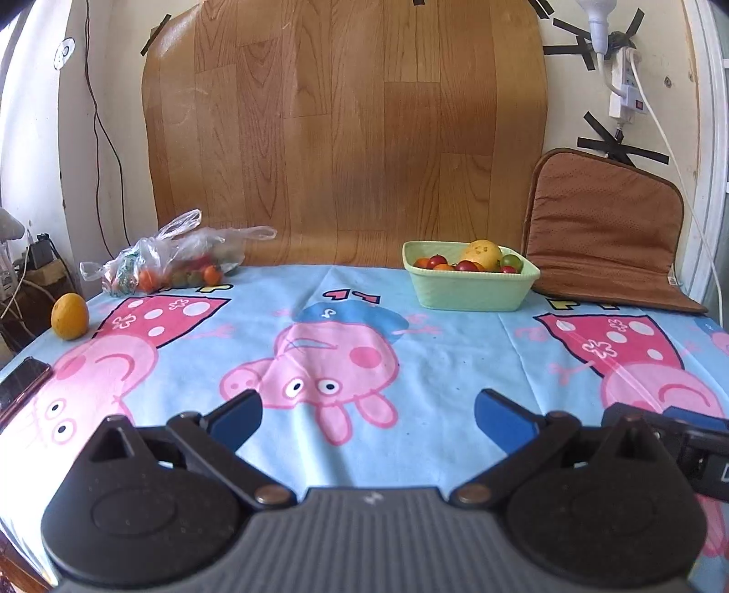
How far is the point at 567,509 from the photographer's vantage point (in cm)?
4.9

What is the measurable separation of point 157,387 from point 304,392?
144 mm

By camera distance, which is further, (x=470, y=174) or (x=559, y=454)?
(x=470, y=174)

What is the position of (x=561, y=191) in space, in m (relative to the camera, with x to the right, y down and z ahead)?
(0.324, -0.210, 0.494)

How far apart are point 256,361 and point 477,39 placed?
57.0 centimetres

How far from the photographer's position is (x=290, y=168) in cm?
54.5

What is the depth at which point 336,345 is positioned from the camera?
337mm

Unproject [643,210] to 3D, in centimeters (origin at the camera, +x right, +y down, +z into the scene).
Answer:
(51.3, -19.7, 47.1)

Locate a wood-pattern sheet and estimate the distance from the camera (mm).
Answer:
[346,132], 500 mm

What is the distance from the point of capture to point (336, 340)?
344 millimetres

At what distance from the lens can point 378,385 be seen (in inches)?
10.99

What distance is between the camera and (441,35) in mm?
403

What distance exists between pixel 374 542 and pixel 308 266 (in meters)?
0.537

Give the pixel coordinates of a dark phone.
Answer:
[21,383]

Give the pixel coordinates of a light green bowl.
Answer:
[469, 291]

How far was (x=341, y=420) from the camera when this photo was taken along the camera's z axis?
9.59 inches

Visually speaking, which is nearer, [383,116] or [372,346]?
[372,346]

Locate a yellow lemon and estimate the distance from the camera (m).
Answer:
[482,252], 0.466 m

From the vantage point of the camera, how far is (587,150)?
46.5 cm

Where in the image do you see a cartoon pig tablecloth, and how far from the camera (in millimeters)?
[365,328], 364 millimeters

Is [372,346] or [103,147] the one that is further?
[103,147]

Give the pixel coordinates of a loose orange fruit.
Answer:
(69,316)

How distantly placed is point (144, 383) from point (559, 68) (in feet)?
2.439
